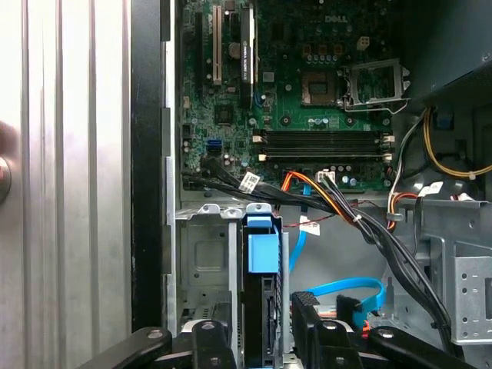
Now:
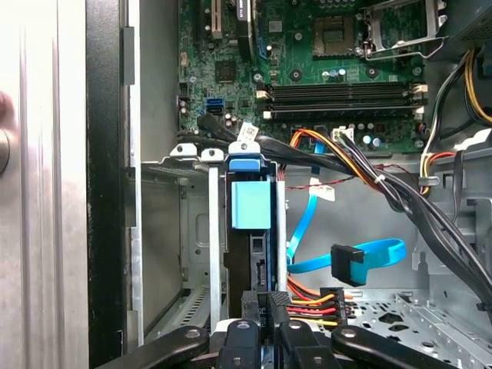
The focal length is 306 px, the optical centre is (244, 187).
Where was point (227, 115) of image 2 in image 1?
[226, 155]
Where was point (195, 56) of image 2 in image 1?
[196, 99]
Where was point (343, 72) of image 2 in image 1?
[326, 121]
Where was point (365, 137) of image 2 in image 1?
[344, 178]
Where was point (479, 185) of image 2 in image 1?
[434, 225]
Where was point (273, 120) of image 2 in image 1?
[266, 161]
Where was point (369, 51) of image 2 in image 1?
[348, 103]
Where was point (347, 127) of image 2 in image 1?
[329, 169]
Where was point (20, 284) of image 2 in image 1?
[21, 308]
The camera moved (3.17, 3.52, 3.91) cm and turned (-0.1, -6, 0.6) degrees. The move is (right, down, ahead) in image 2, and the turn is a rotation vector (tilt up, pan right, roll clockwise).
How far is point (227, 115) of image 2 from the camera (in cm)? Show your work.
Same point in image 1: (226, 155)
Lens distortion: small
With the camera's turn undone = (226, 155) rotated by (0.1, 6, -0.6) degrees = (258, 155)
Disparity in y = 155 - 115 = 40 px
Pixels from centre = 155 - 187 = -32 px
Depth = (focal length · move down - pixels from centre · move ahead) / disparity = (306 · 3.52 - (-32) · 3.91) / 40 = (1077.12 - (-125.12)) / 40 = 1202.24 / 40 = 30.1 cm
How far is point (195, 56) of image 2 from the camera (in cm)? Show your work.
Same point in image 1: (196, 99)
Lens distortion: small
With the camera's turn undone = (196, 99) rotated by (0.1, 6, -0.6) degrees = (227, 100)
Disparity in y = 100 - 56 = 44 px
Pixels from centre = 100 - 187 = -87 px
Depth = (focal length · move down - pixels from centre · move ahead) / disparity = (306 · 3.52 - (-87) · 3.91) / 44 = (1077.12 - (-340.17)) / 44 = 1417.29 / 44 = 32.2 cm
